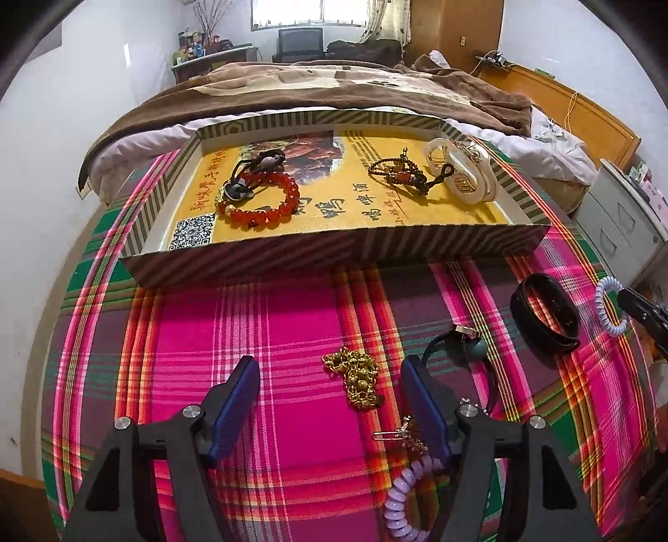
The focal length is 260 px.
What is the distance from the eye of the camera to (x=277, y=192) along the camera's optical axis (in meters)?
0.201

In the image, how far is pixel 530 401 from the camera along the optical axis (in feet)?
0.359

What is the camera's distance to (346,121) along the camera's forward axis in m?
0.275

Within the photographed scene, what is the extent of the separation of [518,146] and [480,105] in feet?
1.571

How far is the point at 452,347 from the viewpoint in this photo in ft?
0.431

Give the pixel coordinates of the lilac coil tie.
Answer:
(407, 500)

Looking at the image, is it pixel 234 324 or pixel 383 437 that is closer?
pixel 383 437

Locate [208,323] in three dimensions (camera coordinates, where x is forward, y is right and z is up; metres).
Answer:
(0.137, -0.071, -0.018)

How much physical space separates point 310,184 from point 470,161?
5.69 inches

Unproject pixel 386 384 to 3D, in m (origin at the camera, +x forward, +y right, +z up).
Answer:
(0.121, 0.028, -0.046)

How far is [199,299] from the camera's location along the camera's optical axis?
145 millimetres

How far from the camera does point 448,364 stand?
0.126 meters

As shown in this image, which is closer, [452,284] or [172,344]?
[172,344]

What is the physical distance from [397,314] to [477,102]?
1.325m

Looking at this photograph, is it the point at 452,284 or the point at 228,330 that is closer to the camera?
the point at 228,330

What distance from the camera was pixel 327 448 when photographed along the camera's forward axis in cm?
10.2

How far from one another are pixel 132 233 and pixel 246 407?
0.140 meters

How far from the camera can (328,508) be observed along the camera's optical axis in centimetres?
8.5
